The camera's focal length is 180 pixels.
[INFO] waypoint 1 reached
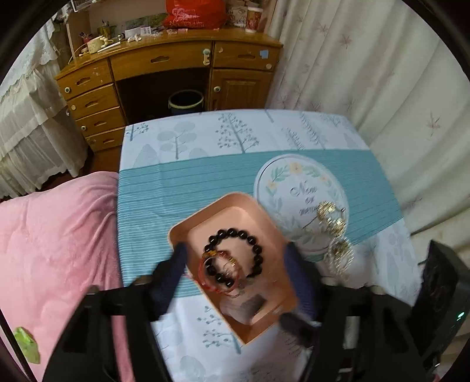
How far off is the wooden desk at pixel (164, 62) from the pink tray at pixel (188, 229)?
813 millimetres

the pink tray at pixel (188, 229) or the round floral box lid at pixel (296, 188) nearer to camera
The pink tray

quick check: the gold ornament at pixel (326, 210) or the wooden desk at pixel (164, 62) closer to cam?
The gold ornament

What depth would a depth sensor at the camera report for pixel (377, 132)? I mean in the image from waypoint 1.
401 millimetres

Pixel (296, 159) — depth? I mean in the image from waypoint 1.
359 millimetres

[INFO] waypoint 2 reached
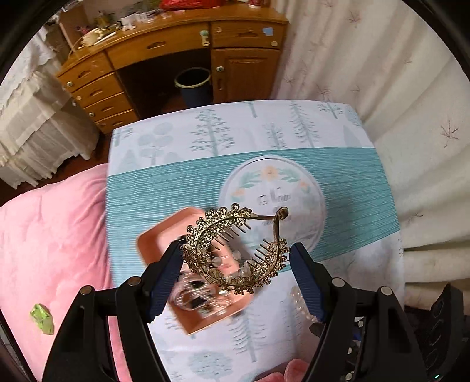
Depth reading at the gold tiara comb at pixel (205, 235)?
116 millimetres

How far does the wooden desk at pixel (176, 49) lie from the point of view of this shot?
585 millimetres

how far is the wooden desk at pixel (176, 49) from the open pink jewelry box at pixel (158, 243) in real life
828 millimetres

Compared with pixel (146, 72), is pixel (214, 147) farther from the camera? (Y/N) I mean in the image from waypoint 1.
N

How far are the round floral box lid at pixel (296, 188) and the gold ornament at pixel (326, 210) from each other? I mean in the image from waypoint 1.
72 millimetres

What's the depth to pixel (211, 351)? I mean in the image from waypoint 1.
190 millimetres

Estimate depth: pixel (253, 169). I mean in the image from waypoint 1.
332 millimetres

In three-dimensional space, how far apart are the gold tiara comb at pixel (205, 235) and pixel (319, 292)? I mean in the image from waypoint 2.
78 millimetres

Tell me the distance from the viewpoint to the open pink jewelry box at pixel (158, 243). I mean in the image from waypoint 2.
294 millimetres

